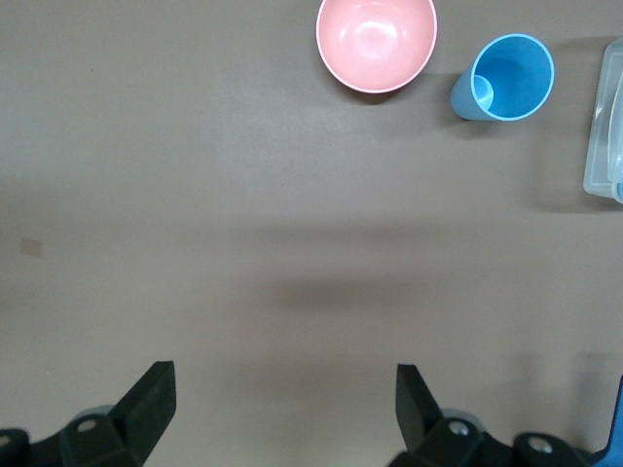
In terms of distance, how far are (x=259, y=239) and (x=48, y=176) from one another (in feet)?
0.993

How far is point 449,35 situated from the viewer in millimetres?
472

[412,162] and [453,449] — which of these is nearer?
[453,449]

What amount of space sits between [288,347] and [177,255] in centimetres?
20.6

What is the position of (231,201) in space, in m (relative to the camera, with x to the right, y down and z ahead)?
(-0.113, -0.045, 0.512)

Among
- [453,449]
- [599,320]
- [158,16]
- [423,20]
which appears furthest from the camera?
[599,320]

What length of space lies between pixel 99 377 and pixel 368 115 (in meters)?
0.546

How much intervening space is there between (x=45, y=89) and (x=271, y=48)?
0.304 meters

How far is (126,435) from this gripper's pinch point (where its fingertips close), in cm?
6.9

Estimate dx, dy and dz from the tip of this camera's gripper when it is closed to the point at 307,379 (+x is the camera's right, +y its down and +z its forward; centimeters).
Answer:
(0.1, 15.4, 39.1)

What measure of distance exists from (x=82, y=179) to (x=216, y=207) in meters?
0.189

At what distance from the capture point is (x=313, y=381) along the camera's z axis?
555mm

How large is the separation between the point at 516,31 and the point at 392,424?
1.860 feet

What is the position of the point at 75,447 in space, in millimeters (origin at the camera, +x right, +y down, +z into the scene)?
(-62, 55, 97)

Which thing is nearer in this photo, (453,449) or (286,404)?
(453,449)

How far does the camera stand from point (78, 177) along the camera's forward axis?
51.1 centimetres

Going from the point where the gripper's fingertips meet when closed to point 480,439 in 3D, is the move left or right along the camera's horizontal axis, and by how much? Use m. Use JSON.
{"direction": "right", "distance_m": 0.056}

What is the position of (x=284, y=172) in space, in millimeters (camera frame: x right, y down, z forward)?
(-39, -83, 504)

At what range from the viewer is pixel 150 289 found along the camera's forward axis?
21.11 inches

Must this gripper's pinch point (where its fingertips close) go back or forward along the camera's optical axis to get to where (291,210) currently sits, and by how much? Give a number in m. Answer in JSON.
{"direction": "forward", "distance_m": 0.349}

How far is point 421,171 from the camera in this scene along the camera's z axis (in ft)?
1.642

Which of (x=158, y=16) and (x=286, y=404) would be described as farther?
(x=286, y=404)

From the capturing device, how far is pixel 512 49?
0.393 m

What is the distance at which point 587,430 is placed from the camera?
1.833 feet

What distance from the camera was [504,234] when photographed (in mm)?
512

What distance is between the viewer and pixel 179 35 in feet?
1.568

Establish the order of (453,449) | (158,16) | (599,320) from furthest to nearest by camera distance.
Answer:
(599,320) → (158,16) → (453,449)
